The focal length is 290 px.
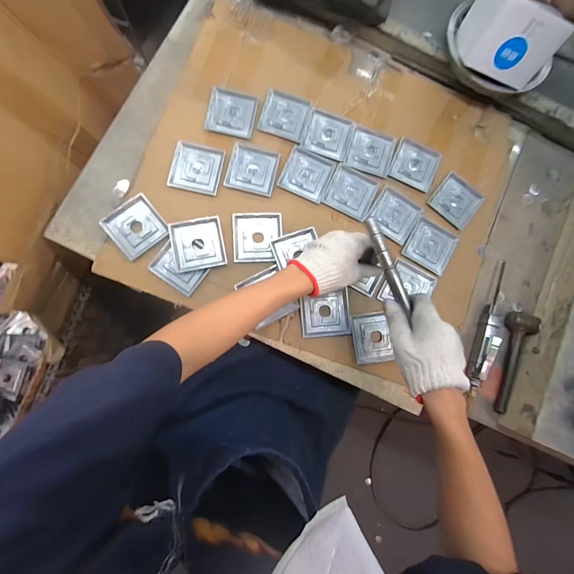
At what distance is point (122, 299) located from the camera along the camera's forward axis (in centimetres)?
81.1

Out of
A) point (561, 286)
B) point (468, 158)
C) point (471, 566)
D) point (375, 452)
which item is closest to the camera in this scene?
point (471, 566)

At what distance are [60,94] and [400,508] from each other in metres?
1.574

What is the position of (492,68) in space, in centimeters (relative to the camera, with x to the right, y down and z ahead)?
(38.7, -41.1, 55.0)

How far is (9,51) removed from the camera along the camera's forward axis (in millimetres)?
491

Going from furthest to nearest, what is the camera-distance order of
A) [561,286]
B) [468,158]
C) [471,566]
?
[468,158] > [561,286] > [471,566]

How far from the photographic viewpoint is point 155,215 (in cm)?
53.1

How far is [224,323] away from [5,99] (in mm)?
562

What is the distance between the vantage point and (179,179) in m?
0.543

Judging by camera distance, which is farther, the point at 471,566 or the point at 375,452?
the point at 375,452

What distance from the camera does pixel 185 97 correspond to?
565mm

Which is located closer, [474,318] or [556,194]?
[474,318]

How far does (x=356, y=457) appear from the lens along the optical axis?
47.37 inches

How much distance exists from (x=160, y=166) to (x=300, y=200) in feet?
0.877

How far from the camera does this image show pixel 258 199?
1.809 feet

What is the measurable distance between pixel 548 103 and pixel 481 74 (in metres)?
0.192

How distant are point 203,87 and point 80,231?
0.360m

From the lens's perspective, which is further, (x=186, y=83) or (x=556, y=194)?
(x=556, y=194)

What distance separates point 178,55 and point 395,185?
1.637ft

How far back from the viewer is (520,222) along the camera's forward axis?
620 mm

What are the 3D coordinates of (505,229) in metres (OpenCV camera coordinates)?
(0.476, -0.126, 0.638)

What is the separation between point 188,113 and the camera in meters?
0.560

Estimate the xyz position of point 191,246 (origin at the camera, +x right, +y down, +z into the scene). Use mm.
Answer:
(-171, -72, 525)
